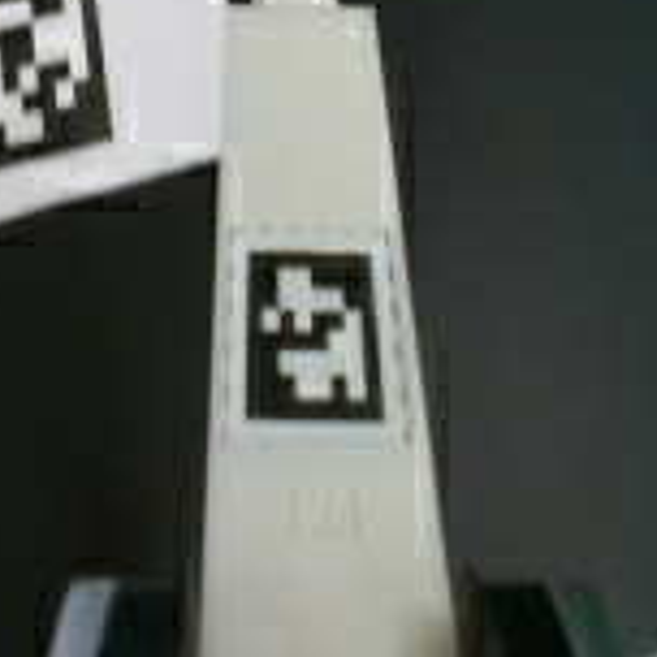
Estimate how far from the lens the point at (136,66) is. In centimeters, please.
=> 25.3cm
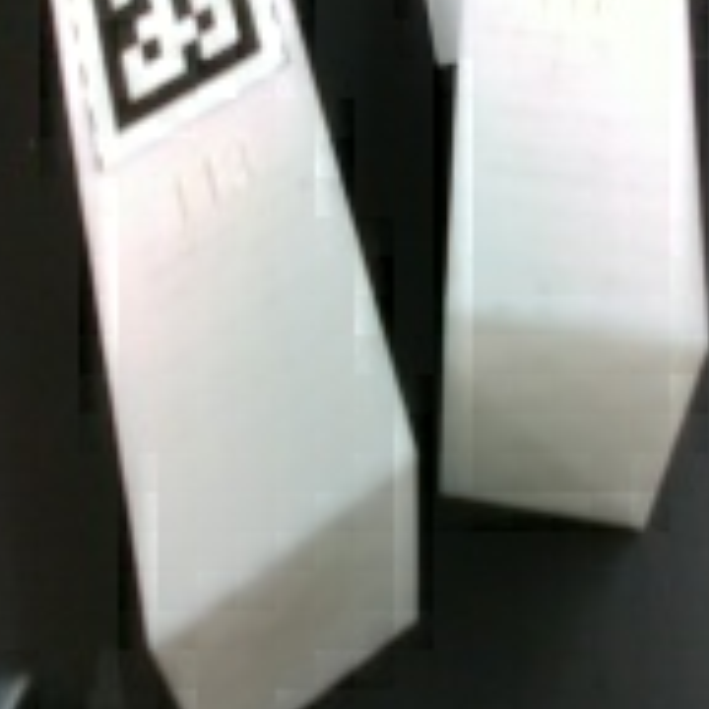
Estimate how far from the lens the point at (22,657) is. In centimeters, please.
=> 11.6cm
